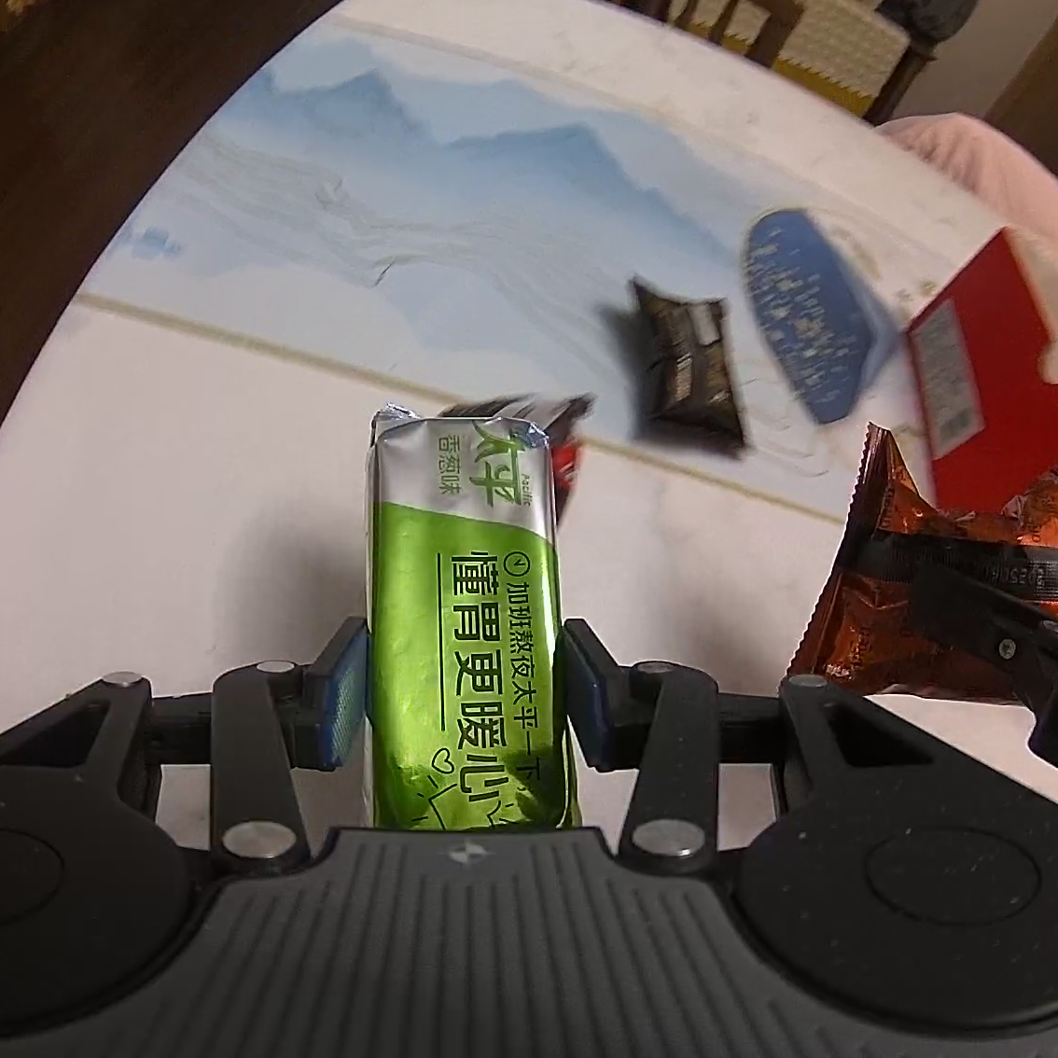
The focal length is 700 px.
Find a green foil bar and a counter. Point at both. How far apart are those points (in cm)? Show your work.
Green foil bar: pixel (469, 639), depth ≈ 14.3 cm
Counter: pixel (175, 443), depth ≈ 24.4 cm
Gap in the image plane ≈ 11.7 cm
Depth gap = 24.4 − 14.3 = 10.1 cm
Straight-line distance = √(gap in the image plane² + depth gap²) = √(11.7² + 10.1²) = 15.5 cm
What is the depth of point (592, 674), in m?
0.12
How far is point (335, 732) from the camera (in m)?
0.11
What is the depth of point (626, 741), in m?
0.10
